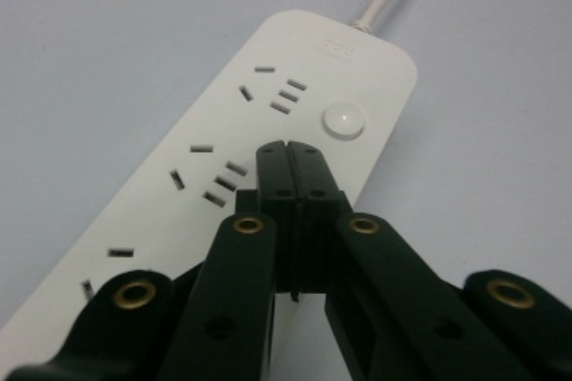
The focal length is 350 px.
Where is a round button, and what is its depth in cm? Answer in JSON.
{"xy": [342, 121], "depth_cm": 12.7}
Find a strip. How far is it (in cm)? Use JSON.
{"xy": [156, 227], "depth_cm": 11.2}
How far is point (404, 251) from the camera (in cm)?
7.0
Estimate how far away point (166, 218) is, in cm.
11.4
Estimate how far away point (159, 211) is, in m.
0.115
